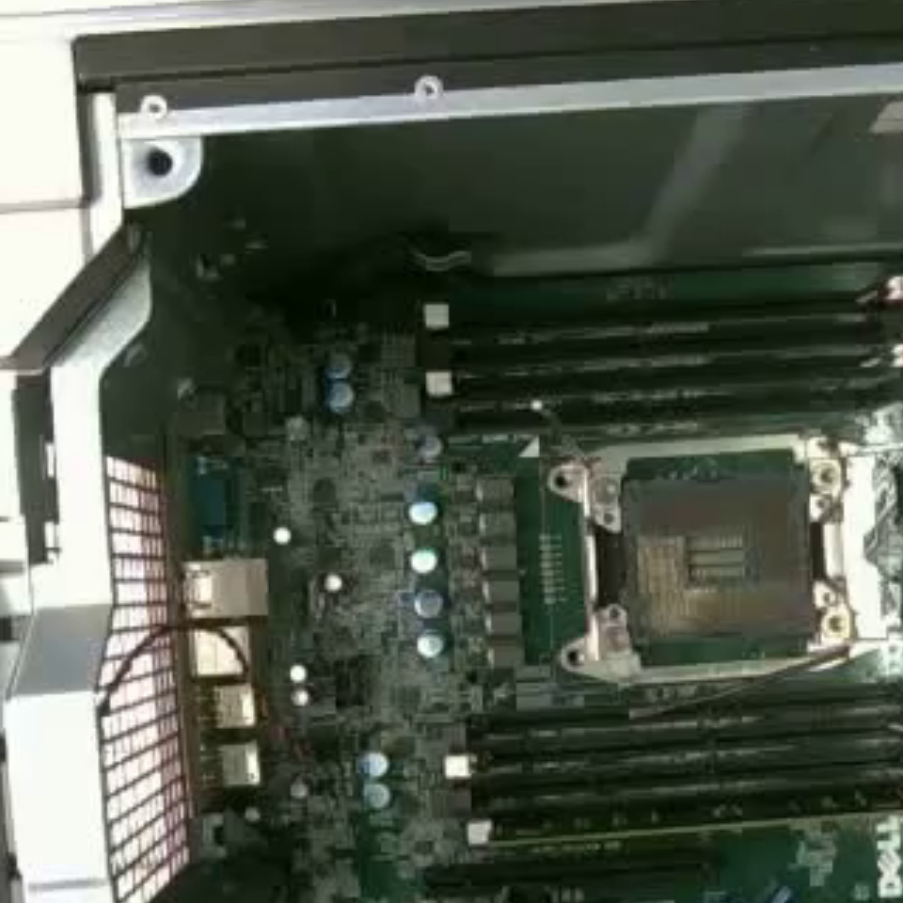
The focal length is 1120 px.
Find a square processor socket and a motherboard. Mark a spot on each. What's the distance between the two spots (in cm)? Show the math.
Square processor socket: at (715, 543), depth ≈ 35.1 cm
Motherboard: at (704, 605), depth ≈ 35.2 cm
Difference across the image ≈ 2.0 cm
Depth difference = 35.2 - 35.1 = 0.1 cm
Total distance = sqrt(difference across the image^2 + depth difference^2) = sqrt(2.0^2 + 0.1^2) = 2.0 cm
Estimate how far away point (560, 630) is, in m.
0.35
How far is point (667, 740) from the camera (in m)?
0.35
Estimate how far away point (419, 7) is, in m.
0.20
